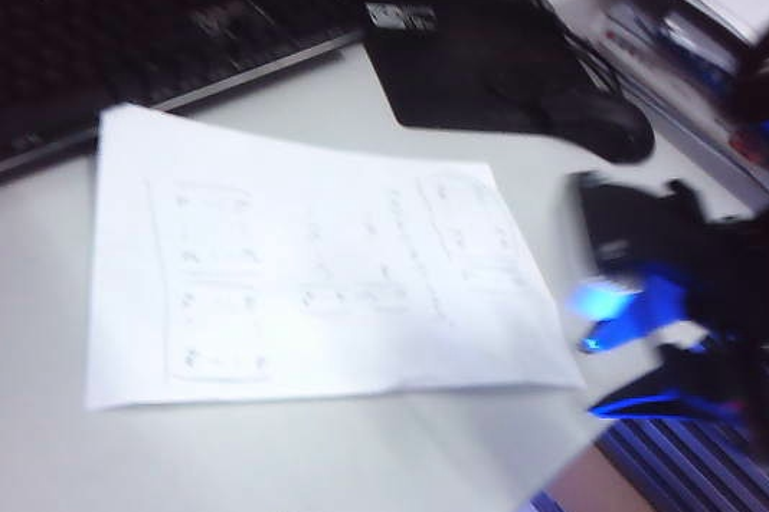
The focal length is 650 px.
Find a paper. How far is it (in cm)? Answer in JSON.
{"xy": [268, 268], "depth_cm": 40.5}
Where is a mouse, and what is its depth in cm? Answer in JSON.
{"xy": [592, 118], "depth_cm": 58.0}
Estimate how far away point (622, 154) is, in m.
0.60
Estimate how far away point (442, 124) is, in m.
0.56
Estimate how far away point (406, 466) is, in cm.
34.6
